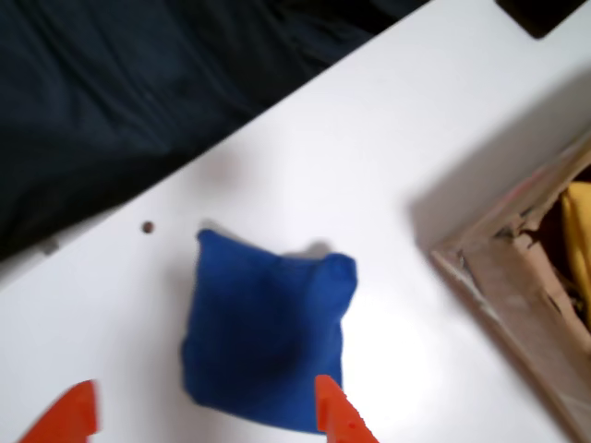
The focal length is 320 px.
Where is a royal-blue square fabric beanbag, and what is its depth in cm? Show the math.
Pixel: (263, 336)
Edge pixels: (252, 420), (277, 256)
Span in pixels = sqrt((277 - 252)^2 + (420 - 256)^2) = 166 px
Physical span: about 8.4 cm
Depth = focal length * physical span / span in pixels = 320 * 8.4 / 166 = 16.2 cm
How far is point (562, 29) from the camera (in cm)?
19.0
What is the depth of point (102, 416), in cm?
19.8
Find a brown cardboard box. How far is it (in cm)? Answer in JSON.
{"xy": [518, 294], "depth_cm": 13.0}
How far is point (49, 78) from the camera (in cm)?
22.0
